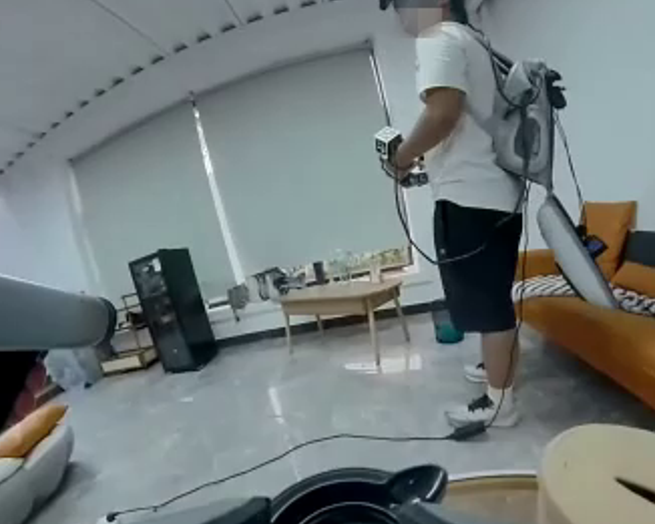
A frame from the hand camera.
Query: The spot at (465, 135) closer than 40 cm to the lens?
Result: No
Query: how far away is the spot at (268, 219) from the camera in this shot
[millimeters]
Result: Roughly 3188 mm
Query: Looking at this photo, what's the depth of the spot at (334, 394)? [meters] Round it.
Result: Roughly 1.55 m
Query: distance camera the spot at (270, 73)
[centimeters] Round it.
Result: Roughly 306 cm
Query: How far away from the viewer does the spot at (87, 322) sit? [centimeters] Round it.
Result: Roughly 12 cm
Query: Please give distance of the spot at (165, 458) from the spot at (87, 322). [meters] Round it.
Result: Roughly 1.58 m
